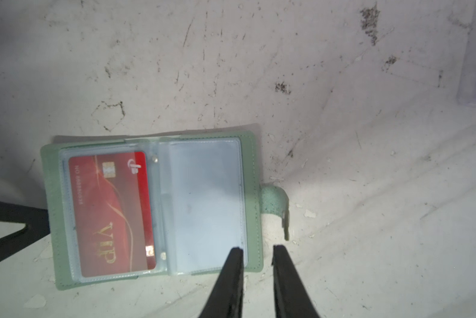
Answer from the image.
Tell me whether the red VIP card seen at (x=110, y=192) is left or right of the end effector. Left, that's it.
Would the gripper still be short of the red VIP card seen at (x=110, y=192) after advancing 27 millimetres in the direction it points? yes
